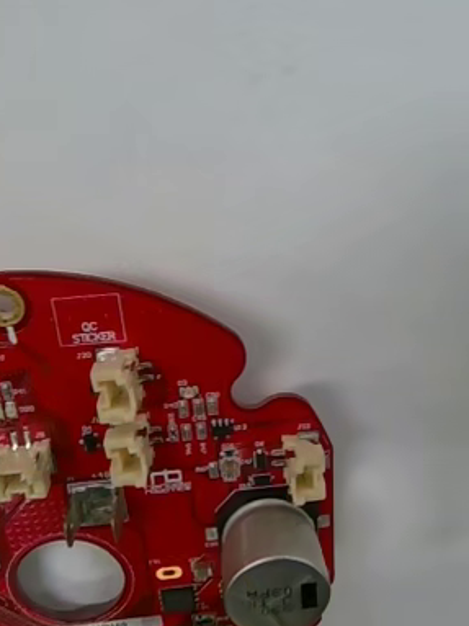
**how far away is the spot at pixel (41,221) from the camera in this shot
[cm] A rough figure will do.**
10 centimetres.

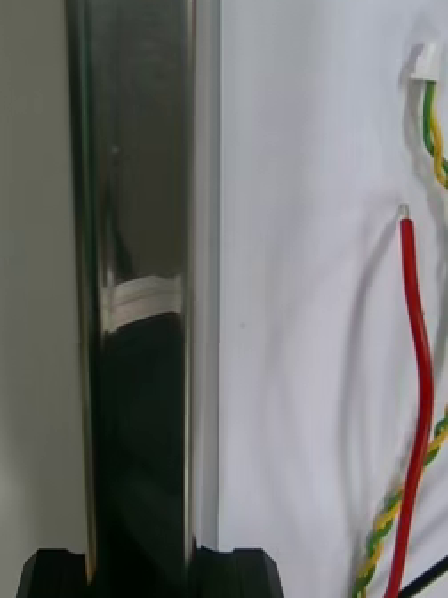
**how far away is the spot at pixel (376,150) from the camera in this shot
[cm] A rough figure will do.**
13 centimetres.

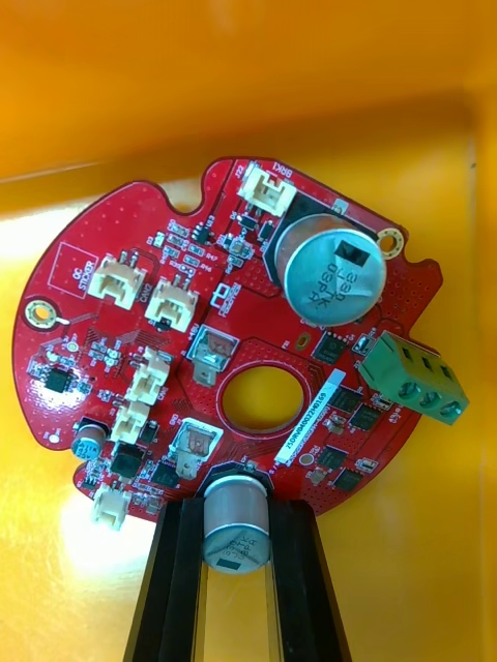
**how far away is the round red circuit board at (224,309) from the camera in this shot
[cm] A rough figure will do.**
9 centimetres.

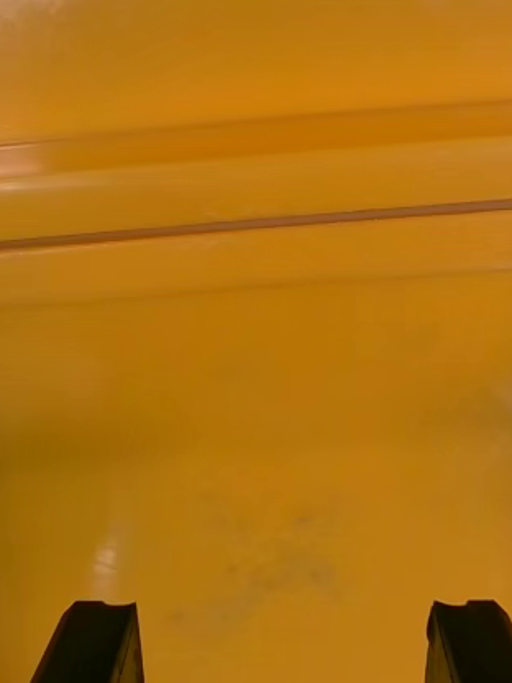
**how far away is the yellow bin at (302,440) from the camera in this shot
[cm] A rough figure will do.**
25 centimetres.

